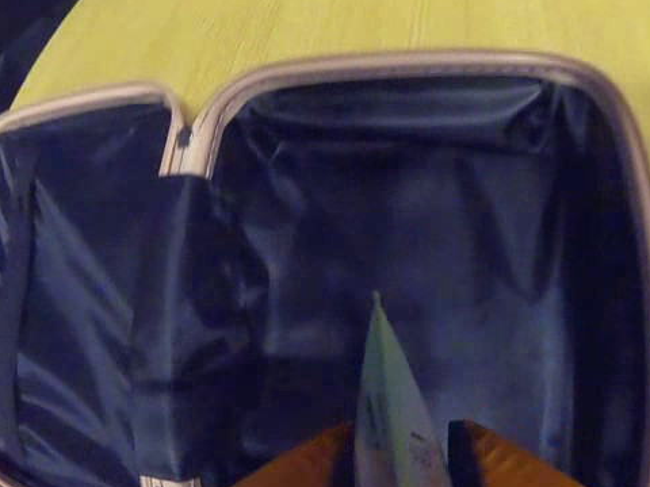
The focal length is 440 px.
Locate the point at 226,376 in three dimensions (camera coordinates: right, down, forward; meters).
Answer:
(-0.053, 0.078, 0.213)

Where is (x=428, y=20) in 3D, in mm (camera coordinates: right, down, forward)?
(71, -192, 281)

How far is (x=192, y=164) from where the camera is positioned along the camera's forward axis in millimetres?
222

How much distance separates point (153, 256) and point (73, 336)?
132 millimetres

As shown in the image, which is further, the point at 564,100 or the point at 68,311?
the point at 68,311

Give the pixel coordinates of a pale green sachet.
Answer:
[400,467]

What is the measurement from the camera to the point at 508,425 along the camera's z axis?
0.199 meters

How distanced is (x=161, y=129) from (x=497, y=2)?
0.272m

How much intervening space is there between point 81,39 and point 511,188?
47.3cm

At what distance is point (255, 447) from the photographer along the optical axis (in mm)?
219

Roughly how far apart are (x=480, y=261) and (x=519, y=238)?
27mm

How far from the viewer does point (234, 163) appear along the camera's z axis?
0.243 meters

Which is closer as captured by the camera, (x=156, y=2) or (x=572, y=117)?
(x=572, y=117)

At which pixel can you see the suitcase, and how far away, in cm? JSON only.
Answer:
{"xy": [301, 305], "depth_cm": 24.4}

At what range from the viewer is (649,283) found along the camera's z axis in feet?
0.474

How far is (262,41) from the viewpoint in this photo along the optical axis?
1.024 feet

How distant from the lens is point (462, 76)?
199mm

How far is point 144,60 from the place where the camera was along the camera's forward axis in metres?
0.342
